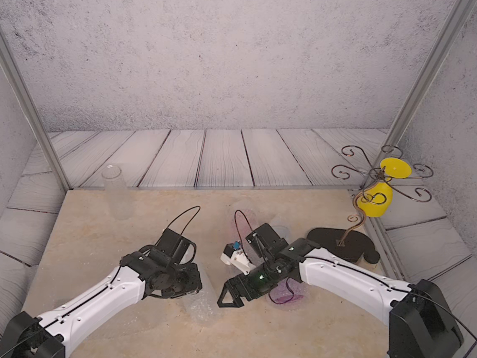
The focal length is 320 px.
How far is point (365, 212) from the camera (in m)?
0.936
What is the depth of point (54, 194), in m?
1.187
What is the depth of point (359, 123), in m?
1.058
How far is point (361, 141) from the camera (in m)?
1.116
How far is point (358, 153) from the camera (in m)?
1.162
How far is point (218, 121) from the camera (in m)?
1.061
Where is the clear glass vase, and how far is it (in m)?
(119, 196), 1.188 m
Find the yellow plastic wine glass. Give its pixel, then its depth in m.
(374, 202), 0.747 m
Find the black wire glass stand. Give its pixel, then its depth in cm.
(376, 184), 84.3 cm
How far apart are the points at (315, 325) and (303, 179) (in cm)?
57.9
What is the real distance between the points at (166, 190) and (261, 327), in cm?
61.5
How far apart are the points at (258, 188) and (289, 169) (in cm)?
14.1
